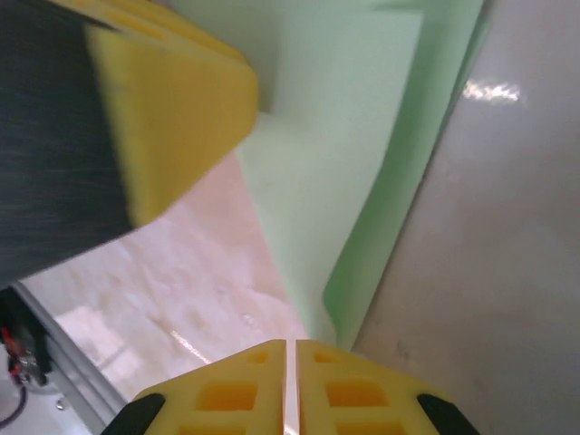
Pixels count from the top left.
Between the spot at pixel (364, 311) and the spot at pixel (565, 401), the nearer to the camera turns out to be the spot at pixel (565, 401).
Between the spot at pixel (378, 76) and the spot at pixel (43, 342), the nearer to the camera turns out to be the spot at pixel (378, 76).
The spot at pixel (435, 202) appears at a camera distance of 7.5 centimeters.
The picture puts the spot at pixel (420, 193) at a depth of 7.7 centimeters.
